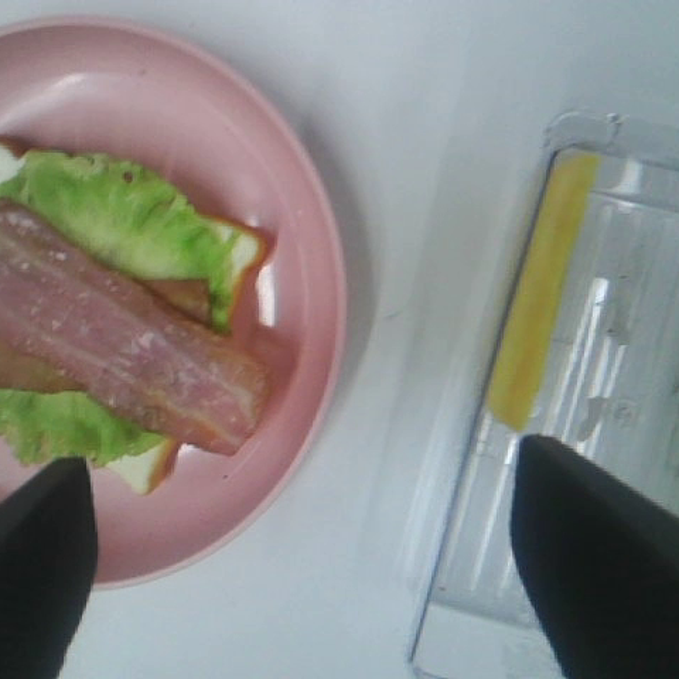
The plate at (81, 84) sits 210 mm from the gripper's fingertips.
